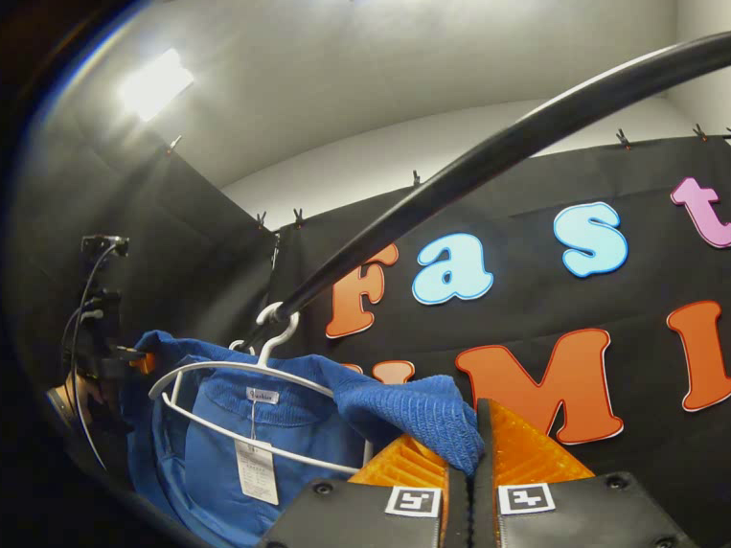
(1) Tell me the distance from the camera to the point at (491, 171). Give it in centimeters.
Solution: Its depth is about 13.4 cm.
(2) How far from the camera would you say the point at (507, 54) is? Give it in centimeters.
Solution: The depth is 131.4 cm.
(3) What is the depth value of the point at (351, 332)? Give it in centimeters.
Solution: Roughly 86.9 cm from the viewpoint.
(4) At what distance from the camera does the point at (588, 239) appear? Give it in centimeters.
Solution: 59.8 cm from the camera.
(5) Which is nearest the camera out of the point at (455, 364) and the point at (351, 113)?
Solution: Looks like the point at (455, 364).
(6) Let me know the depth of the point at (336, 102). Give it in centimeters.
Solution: Its depth is about 195.2 cm.
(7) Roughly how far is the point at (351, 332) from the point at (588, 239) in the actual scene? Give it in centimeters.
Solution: Around 70.5 cm, point to point.
